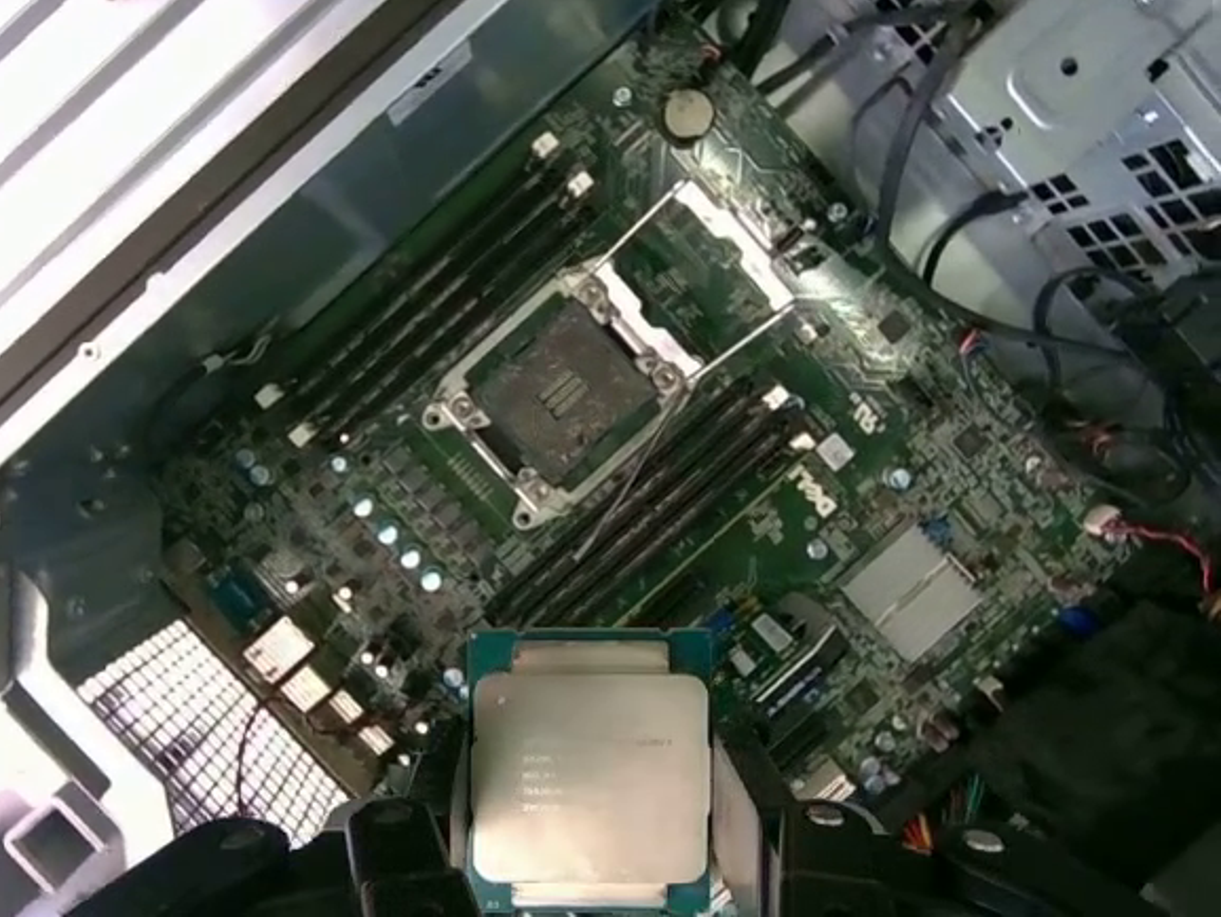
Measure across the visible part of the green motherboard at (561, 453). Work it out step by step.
Real size ~ 29.2 cm
Edges: (390, 255), (852, 791)
Apparent size = sqrt((852 - 390)**2 + (791 - 255)**2) = 708 px
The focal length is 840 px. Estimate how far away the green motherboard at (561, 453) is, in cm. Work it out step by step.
Distance from the camera = focal length * real size / apparent size = 840 * 29.2 / 708 = 34.6 cm
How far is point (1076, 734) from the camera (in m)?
0.30
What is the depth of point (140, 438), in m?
0.30
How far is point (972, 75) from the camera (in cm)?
26.3
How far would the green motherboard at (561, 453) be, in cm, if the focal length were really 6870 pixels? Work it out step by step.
Distance from the camera = focal length * real size / apparent size = 6870 * 29.2 / 708 = 283.3 cm
